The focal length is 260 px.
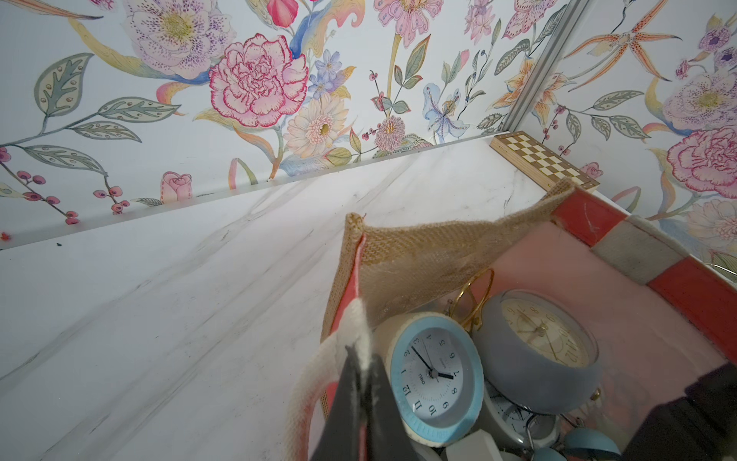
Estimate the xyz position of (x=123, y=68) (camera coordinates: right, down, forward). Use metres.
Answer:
(-0.302, -0.183, 0.321)

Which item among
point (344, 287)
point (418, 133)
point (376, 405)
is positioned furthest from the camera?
point (418, 133)

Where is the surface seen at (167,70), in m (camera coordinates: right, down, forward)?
(-0.264, -0.192, 0.344)

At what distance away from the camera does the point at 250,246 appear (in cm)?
39.5

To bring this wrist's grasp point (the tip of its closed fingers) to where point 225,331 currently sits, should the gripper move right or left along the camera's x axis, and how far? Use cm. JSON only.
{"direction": "left", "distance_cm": 16.9}

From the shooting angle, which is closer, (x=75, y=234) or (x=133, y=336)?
(x=133, y=336)

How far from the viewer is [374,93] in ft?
1.75

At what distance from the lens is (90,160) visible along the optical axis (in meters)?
0.36

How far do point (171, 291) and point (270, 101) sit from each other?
30.6 cm

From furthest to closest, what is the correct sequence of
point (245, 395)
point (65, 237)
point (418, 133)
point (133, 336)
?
point (418, 133) > point (65, 237) > point (133, 336) > point (245, 395)

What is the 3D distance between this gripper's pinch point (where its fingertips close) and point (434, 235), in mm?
72

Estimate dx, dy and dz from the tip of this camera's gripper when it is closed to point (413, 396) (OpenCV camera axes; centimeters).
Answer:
(3.3, 5.8, 7.8)

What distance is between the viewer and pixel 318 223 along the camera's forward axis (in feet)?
1.46

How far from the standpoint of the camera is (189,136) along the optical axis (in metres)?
0.40

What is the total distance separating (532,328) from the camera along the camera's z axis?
0.20 metres

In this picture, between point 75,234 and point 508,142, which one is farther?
point 508,142

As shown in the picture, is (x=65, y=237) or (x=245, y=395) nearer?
(x=245, y=395)

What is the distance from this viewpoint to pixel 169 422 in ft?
0.83

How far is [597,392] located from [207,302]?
15.96 inches

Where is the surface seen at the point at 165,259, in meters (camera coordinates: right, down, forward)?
(-0.280, 0.046, 0.362)

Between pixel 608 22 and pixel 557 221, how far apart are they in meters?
0.74

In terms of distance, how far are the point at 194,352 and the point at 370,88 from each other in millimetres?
499

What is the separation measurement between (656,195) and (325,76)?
0.80 m

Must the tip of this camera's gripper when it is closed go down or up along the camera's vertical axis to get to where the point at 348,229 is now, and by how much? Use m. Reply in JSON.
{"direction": "up", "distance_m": 0.048}

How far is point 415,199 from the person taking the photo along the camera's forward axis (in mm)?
524

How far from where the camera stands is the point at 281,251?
0.40 m

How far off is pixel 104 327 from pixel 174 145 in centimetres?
24.9
